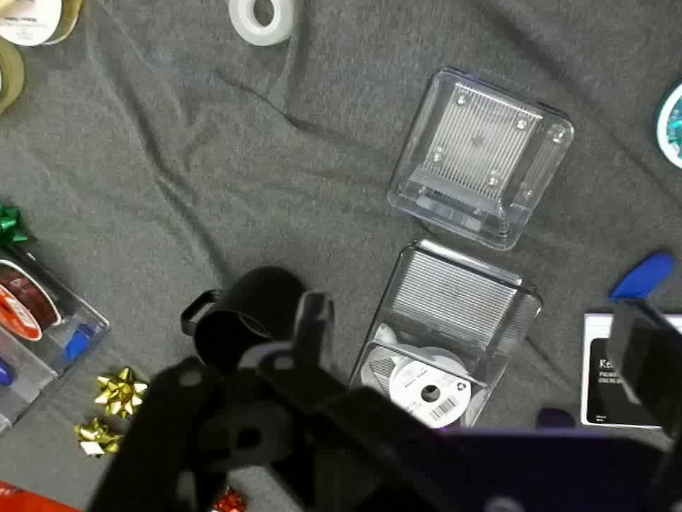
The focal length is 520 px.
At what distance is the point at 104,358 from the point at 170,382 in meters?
0.65

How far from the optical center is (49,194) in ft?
1.97

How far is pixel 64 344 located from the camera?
26.44 inches

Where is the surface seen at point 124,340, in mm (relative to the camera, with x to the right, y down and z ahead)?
(-265, 104, 661)

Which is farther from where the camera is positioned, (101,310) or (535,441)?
(101,310)

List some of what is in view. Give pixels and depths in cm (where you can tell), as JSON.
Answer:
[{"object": "black mug", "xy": [266, 291], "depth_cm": 50.5}, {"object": "transparent plastic box", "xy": [479, 143]}, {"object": "white labelled spool", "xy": [414, 387], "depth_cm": 54.7}, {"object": "grey tablecloth", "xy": [322, 171], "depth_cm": 49.6}, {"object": "divided transparent tray", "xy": [455, 287]}, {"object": "white tape", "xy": [259, 35], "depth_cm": 44.7}]

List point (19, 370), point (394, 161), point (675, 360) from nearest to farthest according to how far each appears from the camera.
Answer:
point (675, 360) → point (394, 161) → point (19, 370)

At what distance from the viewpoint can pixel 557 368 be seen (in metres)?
0.51

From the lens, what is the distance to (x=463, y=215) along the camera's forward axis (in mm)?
401

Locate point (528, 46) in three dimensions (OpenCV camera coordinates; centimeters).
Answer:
(14.7, -16.4, 40.1)

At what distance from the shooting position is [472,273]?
496 mm

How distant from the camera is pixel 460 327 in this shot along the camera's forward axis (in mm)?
523

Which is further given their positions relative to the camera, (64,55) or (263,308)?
(64,55)

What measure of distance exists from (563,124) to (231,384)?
1.212 feet

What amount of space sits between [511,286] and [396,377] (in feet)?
0.52

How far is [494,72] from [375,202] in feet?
0.51

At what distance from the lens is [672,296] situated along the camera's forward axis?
0.45m

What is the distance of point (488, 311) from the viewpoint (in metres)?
0.51
